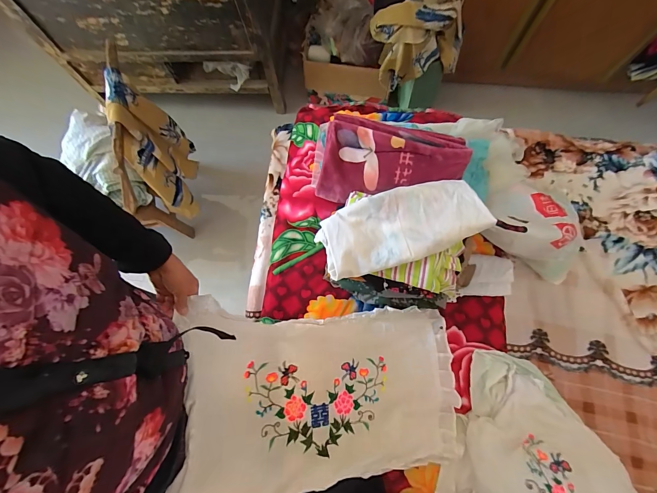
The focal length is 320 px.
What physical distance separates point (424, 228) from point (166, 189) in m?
0.931

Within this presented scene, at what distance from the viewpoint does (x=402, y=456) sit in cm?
69.6

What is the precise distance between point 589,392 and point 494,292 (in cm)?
35.4

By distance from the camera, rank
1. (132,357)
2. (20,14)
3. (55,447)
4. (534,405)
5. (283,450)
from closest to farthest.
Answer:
(55,447)
(132,357)
(283,450)
(534,405)
(20,14)

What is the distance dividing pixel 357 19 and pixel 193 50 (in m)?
0.679

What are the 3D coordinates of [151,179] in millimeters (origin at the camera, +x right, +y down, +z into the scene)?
(-597, -227, 1073)

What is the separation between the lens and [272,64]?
51.57 inches

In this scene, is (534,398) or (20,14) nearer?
(534,398)

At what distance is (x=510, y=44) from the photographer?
1298 millimetres

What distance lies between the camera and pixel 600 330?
0.840m

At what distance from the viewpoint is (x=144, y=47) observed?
1.303 meters

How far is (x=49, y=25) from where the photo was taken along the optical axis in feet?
4.160

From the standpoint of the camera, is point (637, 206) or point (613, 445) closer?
point (613, 445)

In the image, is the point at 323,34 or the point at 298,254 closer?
the point at 298,254

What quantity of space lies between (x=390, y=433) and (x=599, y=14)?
158.5cm

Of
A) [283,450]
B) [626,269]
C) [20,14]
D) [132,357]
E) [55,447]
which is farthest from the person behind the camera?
[20,14]

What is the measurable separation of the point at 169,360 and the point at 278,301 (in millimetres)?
432

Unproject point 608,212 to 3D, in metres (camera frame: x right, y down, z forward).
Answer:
(0.794, -0.097, 0.898)

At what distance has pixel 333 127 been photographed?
2.544 feet

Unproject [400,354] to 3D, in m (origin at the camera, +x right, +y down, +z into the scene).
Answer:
(0.175, 0.262, 0.769)

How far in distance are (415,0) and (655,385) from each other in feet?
4.339

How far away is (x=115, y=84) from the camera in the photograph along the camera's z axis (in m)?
0.922

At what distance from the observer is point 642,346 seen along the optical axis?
32.34 inches
